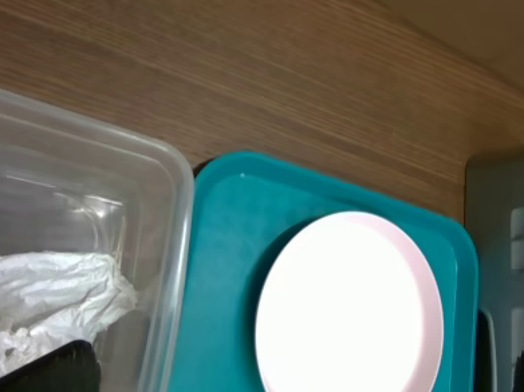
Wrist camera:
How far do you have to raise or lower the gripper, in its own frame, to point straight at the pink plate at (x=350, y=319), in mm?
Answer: down 170 millimetres
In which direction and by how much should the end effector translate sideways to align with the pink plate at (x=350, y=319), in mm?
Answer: right 36 millimetres
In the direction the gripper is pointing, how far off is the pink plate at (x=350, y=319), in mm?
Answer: approx. 219 millimetres
